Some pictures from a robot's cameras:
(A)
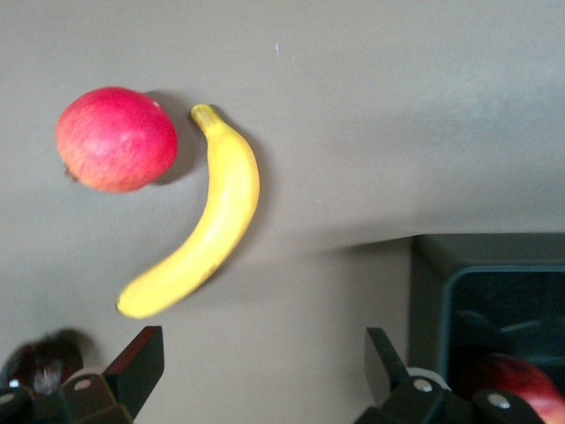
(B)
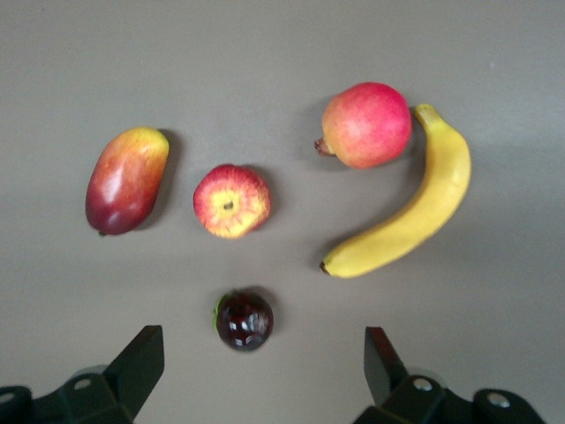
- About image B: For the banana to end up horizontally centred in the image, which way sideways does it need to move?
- left
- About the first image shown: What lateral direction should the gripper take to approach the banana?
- left
